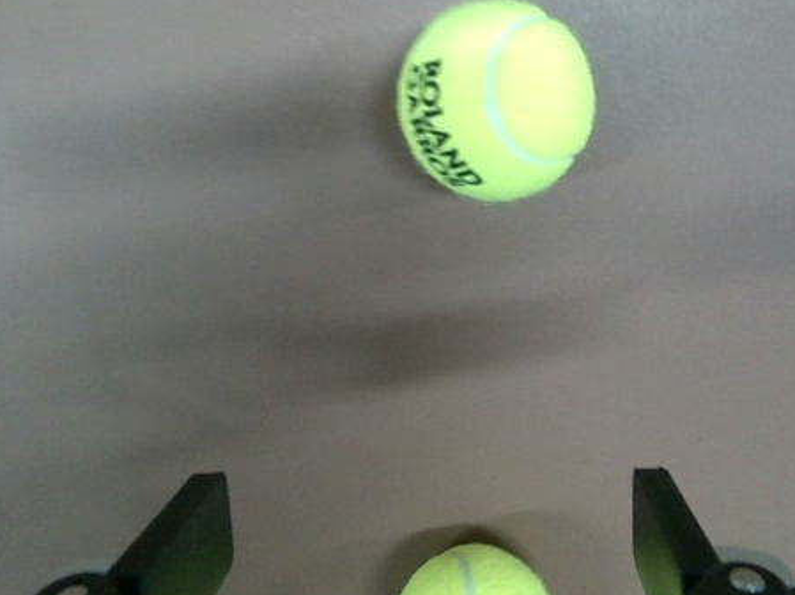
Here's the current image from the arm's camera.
[INFO] fingertip-to-tennis ball @ <494, 82> lateral offset (centimetres): 1.7 to the right
[INFO] Wrist image vertical direction from the tool axis for the tennis ball @ <494, 82>: up
[INFO] axial distance tip to the tennis ball @ <494, 82> (centimetres): 5.7
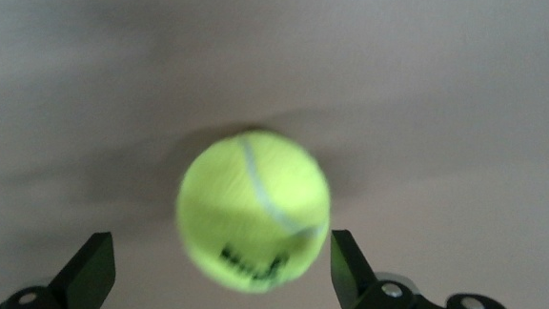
[INFO] fingertip-to-tennis ball lateral offset (centimetres): 1.3 to the right
[INFO] Wrist image vertical direction from the tool axis for the tennis ball: up
